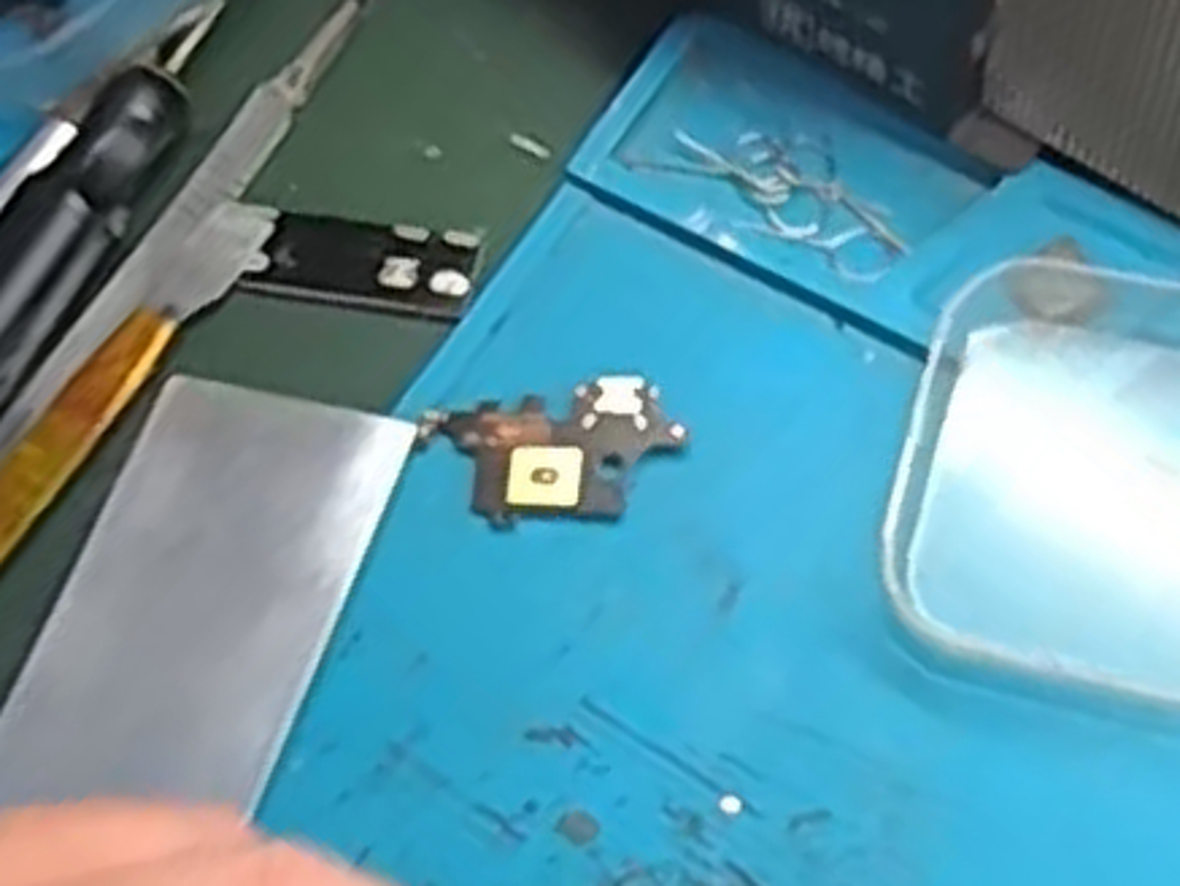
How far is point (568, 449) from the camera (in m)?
0.28
